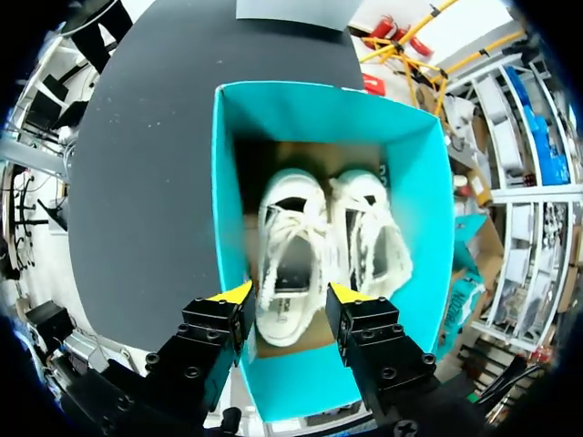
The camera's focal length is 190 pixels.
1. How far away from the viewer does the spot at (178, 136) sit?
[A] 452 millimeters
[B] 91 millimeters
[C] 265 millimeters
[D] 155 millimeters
C
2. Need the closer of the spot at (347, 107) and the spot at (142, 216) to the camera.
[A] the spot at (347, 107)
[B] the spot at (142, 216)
A
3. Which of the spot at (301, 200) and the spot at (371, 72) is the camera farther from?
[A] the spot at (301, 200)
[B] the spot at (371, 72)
B
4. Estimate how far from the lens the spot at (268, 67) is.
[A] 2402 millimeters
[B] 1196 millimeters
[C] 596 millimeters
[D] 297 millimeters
D
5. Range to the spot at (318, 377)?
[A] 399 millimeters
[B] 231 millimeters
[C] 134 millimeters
B
